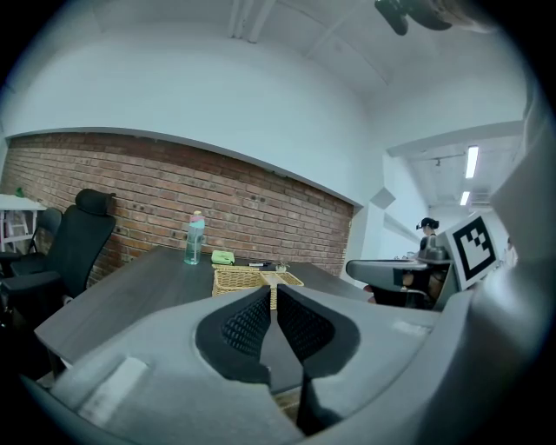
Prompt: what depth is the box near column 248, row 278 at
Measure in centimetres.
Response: 47.6

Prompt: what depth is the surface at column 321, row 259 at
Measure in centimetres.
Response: 123.9

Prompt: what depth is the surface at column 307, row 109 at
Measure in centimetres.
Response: 94.6

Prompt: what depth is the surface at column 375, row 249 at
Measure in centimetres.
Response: 135.1

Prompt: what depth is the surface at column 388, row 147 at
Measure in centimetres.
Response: 114.1

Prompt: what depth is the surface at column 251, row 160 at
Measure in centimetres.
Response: 82.1

